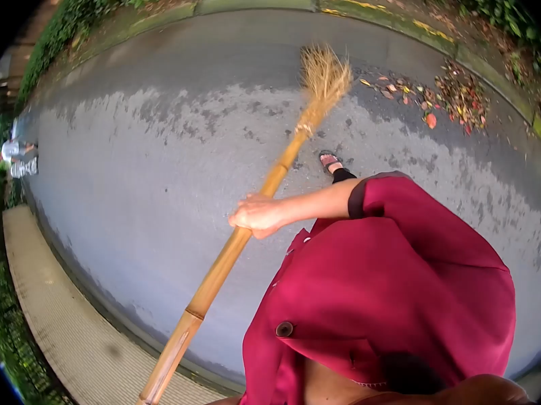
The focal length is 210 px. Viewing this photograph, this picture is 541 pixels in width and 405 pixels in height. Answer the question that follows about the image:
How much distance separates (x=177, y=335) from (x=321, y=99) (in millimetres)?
825

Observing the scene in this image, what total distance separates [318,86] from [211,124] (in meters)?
0.744

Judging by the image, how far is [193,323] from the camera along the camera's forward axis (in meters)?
0.259

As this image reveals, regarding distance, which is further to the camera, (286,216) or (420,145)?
(420,145)

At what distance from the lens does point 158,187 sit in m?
1.444

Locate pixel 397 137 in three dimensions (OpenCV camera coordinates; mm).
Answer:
(706, -378, 977)

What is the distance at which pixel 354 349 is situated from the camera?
129 mm

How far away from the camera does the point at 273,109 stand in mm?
1136

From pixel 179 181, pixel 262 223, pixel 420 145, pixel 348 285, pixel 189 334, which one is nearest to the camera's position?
pixel 348 285

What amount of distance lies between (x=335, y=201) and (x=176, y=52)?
1.782m

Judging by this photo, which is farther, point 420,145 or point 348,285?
point 420,145

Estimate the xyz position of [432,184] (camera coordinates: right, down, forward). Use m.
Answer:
(0.958, -0.120, 0.960)

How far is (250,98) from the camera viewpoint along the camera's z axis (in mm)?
1160

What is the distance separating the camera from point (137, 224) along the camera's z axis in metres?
1.625

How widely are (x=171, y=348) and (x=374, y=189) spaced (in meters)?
0.366

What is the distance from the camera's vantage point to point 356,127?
1045mm

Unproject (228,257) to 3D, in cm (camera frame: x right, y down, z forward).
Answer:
(-7.0, 9.0, 33.0)

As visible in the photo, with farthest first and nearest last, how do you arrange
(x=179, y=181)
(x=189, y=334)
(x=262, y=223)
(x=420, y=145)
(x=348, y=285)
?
(x=179, y=181) > (x=420, y=145) > (x=262, y=223) > (x=189, y=334) > (x=348, y=285)

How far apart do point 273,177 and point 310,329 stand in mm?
330

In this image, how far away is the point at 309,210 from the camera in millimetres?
317

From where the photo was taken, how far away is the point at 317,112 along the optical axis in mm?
627

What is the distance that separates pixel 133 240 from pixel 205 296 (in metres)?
1.907

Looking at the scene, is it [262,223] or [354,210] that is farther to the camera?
[262,223]
